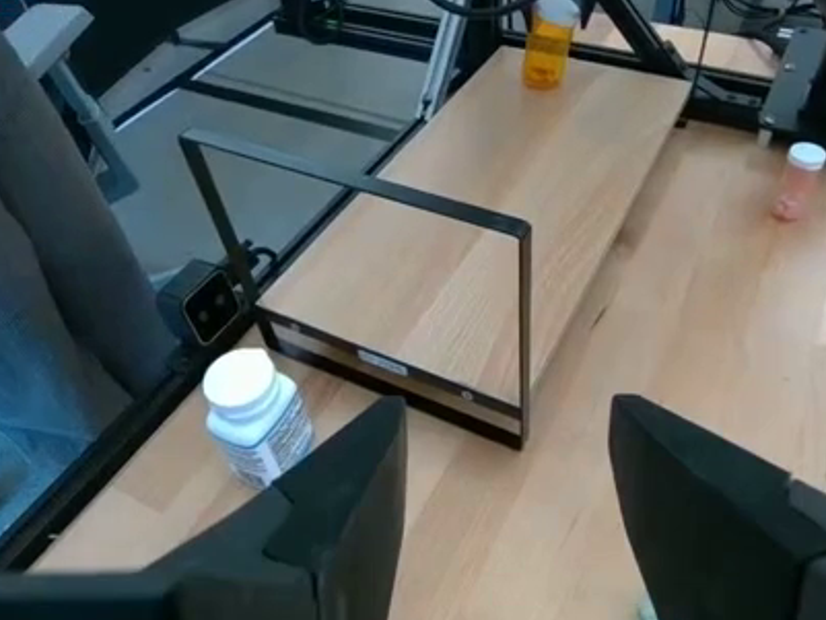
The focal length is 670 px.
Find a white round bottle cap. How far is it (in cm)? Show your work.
Location: (242, 371)
Endpoints: (204, 379), (272, 379)
Apparent size = 272 − 204 = 68 px
Actual size ≈ 3.7 cm
Depth = focal length × actual size ÷ apparent size = 670 × 3.7 ÷ 68 = 36.5 cm
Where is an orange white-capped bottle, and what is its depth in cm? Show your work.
Location: (800, 180)
Endpoints: (787, 219), (811, 145)
Apparent size = √((811 − 787)² + (219 − 145)²) = 78 px
Actual size ≈ 6.4 cm
Depth = focal length × actual size ÷ apparent size = 670 × 6.4 ÷ 78 = 55.0 cm
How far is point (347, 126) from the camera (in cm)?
227.2
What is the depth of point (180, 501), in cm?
40.9
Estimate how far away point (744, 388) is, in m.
0.445
